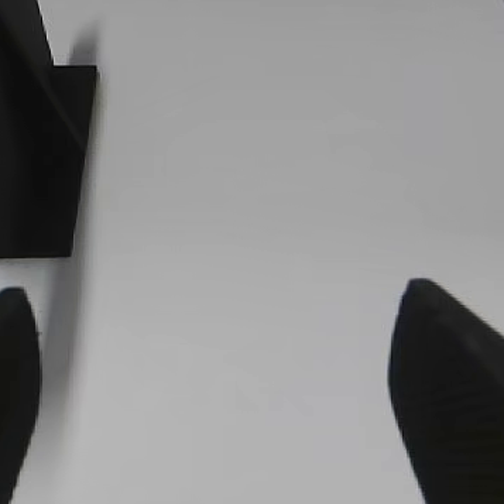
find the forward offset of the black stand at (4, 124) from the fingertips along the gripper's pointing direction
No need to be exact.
25 cm
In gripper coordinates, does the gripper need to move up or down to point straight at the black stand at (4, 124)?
down
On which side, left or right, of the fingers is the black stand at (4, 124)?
left
